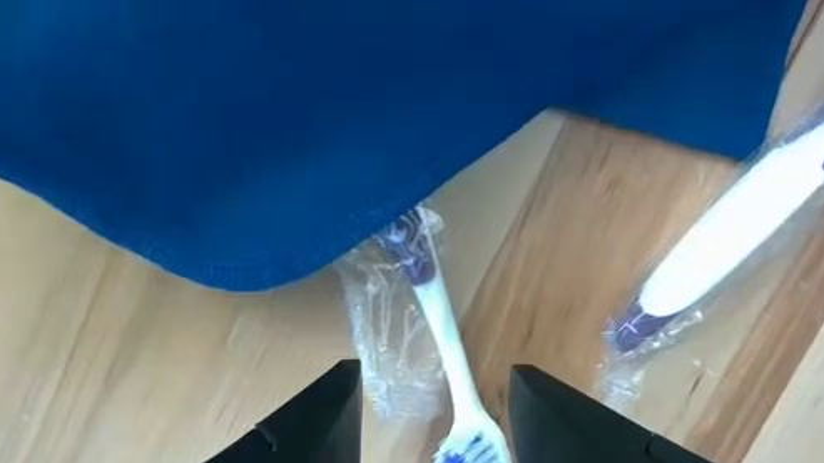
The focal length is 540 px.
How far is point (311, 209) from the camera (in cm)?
10.4
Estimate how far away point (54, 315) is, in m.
0.121
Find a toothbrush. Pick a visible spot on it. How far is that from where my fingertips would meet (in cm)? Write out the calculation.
Where the fingertips would meet: at (439, 396), depth ≈ 11.0 cm
Toothbrush: at (766, 196), depth ≈ 12.5 cm
Forward = object depth - fingertip depth = 12.5 - 11.0 = 1.5 cm
Right of the fingertips ≈ 7.8 cm
Down from the fingertips ≈ -4.4 cm
Distance = sqrt(forward^2 + right^2 + down^2) = sqrt(1.5^2 + 7.8^2 + (-4.4)^2) = 9.1 cm
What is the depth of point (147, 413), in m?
0.126
